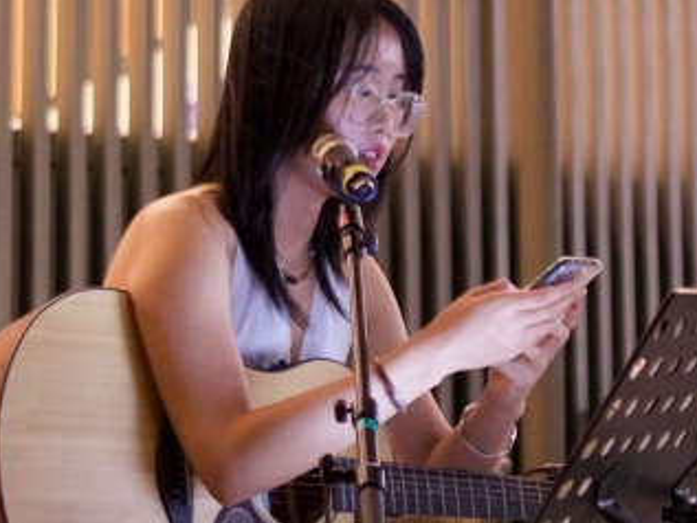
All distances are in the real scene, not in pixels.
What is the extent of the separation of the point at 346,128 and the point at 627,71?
9.37 feet

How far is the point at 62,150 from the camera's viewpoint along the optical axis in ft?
13.3

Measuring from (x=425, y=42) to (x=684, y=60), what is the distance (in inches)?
44.1

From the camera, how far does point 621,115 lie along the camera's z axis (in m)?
5.12

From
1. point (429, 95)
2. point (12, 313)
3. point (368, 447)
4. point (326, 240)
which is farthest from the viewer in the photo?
point (429, 95)

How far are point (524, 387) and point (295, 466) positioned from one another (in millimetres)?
519

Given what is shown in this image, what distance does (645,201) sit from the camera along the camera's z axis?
5.18m

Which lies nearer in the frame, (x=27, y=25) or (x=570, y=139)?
(x=27, y=25)

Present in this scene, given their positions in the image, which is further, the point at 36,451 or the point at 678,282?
the point at 678,282

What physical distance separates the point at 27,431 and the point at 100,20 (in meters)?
2.08

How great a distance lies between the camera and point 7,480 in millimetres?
2117

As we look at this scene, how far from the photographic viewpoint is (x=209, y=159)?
2563mm

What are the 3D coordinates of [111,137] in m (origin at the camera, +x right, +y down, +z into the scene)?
(-0.56, -0.29, 4.06)

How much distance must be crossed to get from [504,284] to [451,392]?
2281 millimetres

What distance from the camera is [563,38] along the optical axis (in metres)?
4.99

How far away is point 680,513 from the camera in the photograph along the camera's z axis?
89.4 inches

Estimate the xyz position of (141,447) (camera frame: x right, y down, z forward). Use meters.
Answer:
(-0.27, 0.25, 2.27)

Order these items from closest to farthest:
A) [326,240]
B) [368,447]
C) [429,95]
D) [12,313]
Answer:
[368,447] < [326,240] < [12,313] < [429,95]

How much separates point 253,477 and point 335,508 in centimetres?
25

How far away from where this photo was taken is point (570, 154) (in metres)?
4.96

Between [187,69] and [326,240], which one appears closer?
[326,240]

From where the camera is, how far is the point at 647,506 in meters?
2.26

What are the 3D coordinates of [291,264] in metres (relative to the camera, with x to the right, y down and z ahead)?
(-0.09, 0.01, 2.58)
